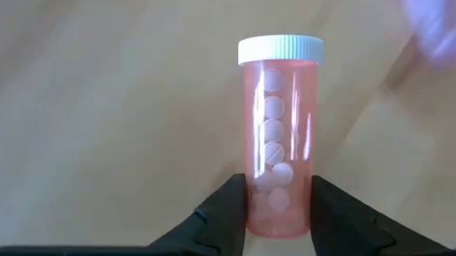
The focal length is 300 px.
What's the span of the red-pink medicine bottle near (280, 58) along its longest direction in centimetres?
Approx. 6.5 cm
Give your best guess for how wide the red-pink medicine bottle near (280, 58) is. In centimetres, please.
Approx. 2.3 cm
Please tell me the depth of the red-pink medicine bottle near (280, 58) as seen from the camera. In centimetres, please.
Approx. 9.0 cm
